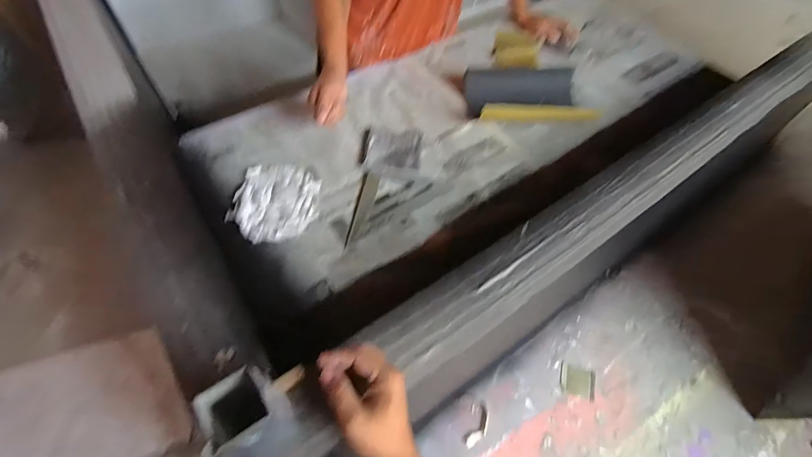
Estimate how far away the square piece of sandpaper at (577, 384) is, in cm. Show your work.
Edge pixels: (562, 362), (593, 400)
Actual size ≈ 18.9 cm
Size in pixels = √((593 − 562)² + (400 − 362)²) = 49 px
Focal length ≈ 370 px
Distance from the camera = focal length × actual size / size in pixels = 370 × 18.9 / 49 = 142.7 cm
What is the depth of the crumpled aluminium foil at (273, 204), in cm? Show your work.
Edge pixels: (225, 214), (318, 214)
Actual size ≈ 17.7 cm
Size in pixels = 318 − 225 = 93 px
Distance from the camera = focal length × actual size / size in pixels = 370 × 17.7 / 93 = 70.4 cm
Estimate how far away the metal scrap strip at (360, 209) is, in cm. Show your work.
Edge pixels: (369, 171), (348, 246)
Actual size ≈ 15.1 cm
Size in pixels = √((369 − 348)² + (246 − 171)²) = 78 px
Distance from the camera = focal length × actual size / size in pixels = 370 × 15.1 / 78 = 71.6 cm
